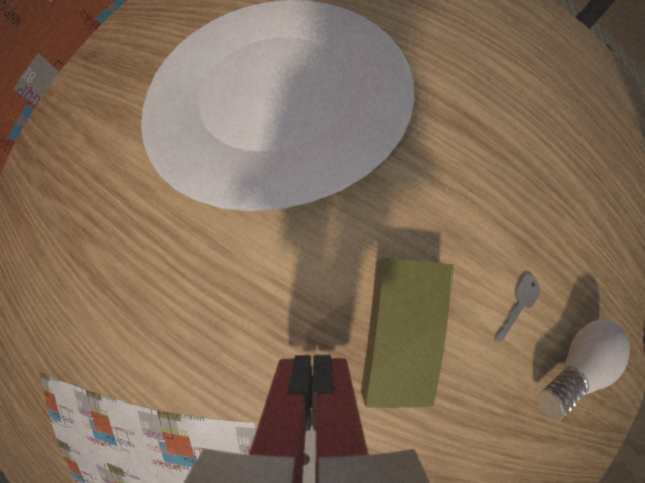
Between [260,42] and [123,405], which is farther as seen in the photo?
[260,42]

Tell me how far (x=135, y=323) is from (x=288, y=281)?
104 millimetres

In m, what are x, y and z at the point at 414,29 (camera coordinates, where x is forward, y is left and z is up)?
(0.174, -0.077, 0.177)

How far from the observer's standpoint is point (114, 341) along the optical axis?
0.138m

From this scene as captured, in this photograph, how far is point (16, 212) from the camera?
151mm

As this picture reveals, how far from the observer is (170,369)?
136 mm

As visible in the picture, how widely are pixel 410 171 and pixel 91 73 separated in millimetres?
315

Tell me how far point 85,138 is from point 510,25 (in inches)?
16.87

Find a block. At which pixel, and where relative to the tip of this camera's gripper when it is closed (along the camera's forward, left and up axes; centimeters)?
(406, 333), offset (0.1, -4.4, 1.8)

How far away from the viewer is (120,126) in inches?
6.33

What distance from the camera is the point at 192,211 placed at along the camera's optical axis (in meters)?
0.150

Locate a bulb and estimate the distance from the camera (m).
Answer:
(588, 366), 0.101 m

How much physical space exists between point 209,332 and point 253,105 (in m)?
0.140

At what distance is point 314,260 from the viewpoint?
0.480 ft

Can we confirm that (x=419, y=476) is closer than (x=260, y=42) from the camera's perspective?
Yes

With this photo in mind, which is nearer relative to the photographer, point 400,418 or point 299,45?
point 400,418

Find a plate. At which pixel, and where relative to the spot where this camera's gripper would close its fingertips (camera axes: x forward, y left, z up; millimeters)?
(276,106), offset (35, 24, 146)

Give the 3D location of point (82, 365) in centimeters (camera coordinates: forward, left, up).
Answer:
(13.4, 17.7, -9.2)

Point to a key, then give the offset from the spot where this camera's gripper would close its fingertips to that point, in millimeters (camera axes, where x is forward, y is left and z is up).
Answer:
(524, 301), offset (19, -132, 24)

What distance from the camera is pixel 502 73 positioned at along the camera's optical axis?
169mm

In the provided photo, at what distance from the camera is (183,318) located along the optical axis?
0.463 ft
